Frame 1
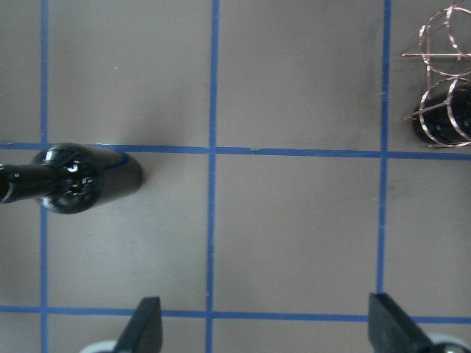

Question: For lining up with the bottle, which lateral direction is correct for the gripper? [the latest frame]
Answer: Left.

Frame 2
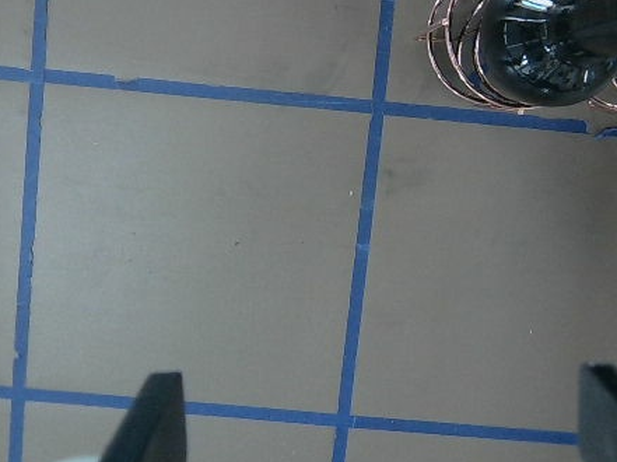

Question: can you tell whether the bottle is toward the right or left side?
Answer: Right.

